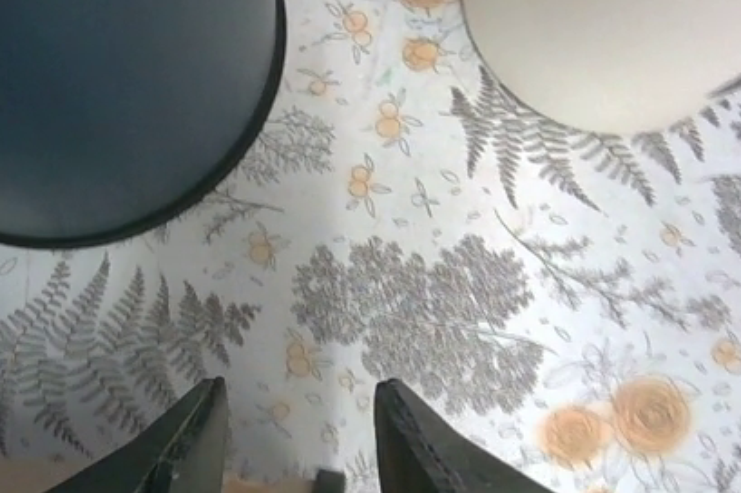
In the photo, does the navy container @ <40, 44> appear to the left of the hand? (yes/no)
yes
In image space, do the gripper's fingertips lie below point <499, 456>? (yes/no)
no
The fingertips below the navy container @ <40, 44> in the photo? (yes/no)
yes
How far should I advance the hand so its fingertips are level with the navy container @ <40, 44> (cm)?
9 centimetres
